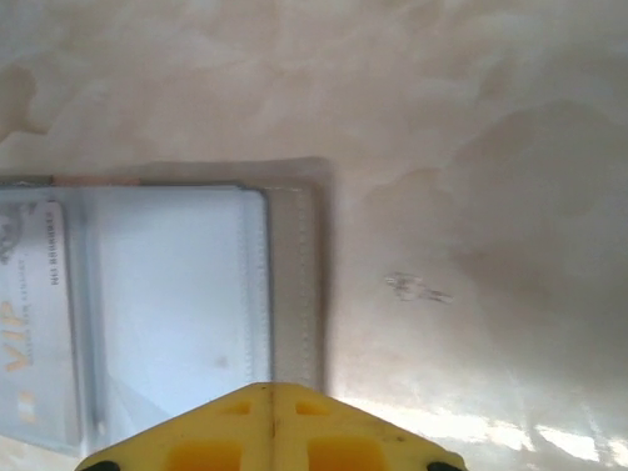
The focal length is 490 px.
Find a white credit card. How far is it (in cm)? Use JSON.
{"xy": [13, 245], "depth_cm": 17.7}
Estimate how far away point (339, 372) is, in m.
0.137
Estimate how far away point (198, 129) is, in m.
0.148
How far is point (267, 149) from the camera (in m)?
0.139
